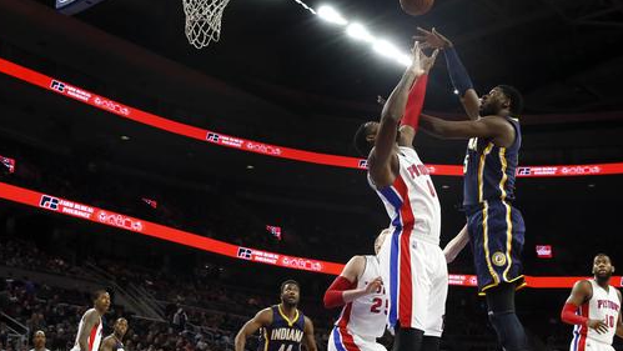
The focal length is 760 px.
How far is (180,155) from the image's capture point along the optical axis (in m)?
29.8

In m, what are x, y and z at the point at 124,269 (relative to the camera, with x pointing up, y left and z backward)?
(-3.23, 6.47, -26.54)

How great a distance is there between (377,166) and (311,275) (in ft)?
92.9

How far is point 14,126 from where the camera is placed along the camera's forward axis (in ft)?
87.8

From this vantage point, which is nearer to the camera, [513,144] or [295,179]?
[513,144]

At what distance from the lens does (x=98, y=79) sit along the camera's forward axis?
26.2m

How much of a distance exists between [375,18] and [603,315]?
663 inches

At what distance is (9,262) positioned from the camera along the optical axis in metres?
22.2

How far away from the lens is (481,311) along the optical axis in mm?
32348

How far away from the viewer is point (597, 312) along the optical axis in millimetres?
7153

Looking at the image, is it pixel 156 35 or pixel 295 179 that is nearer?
pixel 156 35

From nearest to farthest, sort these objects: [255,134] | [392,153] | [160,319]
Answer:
[392,153]
[160,319]
[255,134]

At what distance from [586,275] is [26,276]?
2020cm

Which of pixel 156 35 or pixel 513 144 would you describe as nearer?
pixel 513 144

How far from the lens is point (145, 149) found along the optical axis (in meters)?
29.5

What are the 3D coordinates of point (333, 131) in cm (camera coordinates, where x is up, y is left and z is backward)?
(179, -92, -3110)

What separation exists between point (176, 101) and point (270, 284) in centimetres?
854

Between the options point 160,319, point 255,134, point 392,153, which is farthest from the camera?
point 255,134

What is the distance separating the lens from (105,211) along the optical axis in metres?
24.4

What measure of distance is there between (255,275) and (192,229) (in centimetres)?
449

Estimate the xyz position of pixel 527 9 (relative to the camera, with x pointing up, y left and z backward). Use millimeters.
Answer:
(5065, -6587, -22956)

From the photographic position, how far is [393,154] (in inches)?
189

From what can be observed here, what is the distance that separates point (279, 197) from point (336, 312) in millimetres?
5624
